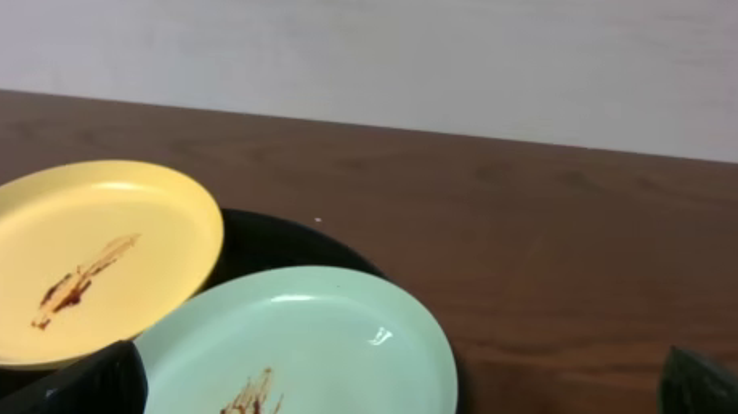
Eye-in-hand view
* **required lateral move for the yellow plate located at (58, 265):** left
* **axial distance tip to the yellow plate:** 8.7 inches
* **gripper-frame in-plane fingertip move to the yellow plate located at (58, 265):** left by 8.9 inches, down by 4.4 inches
